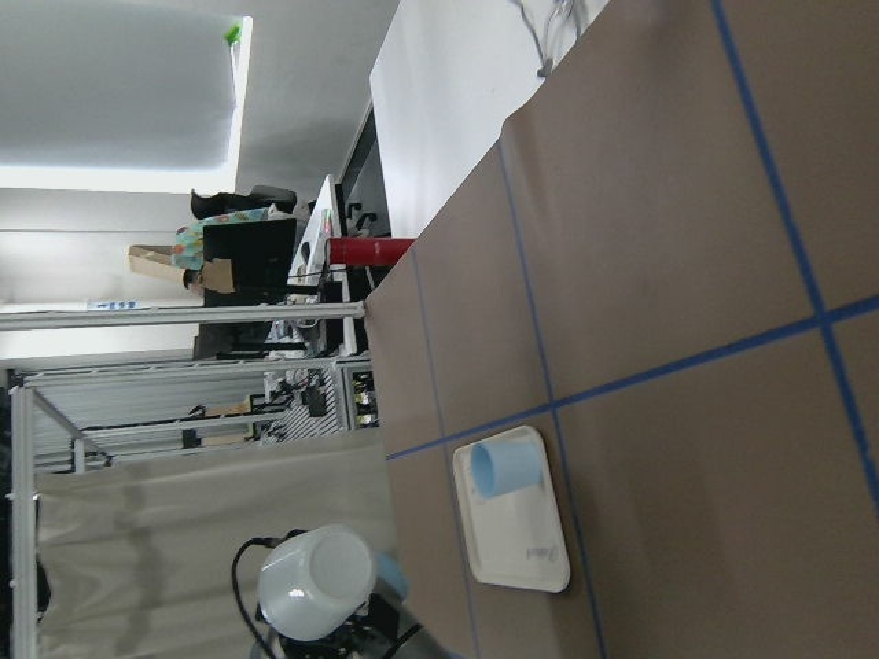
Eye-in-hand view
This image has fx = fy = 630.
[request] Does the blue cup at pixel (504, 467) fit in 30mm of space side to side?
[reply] no
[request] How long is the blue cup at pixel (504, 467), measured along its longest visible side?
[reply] about 95mm
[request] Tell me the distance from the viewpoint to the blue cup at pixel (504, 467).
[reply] about 819mm
